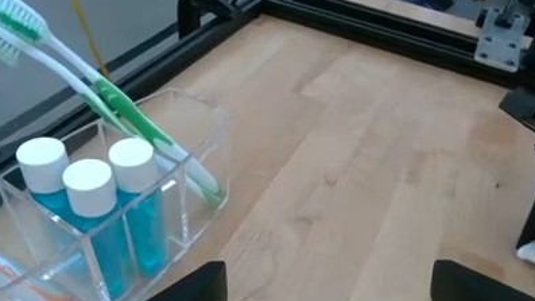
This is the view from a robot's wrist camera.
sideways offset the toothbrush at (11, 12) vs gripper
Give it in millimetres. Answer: Just about 145 mm left.
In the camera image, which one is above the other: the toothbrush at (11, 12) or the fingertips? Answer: The toothbrush at (11, 12) appears above the fingertips in the camera image.
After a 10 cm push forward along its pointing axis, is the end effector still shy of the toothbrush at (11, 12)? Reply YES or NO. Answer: YES.
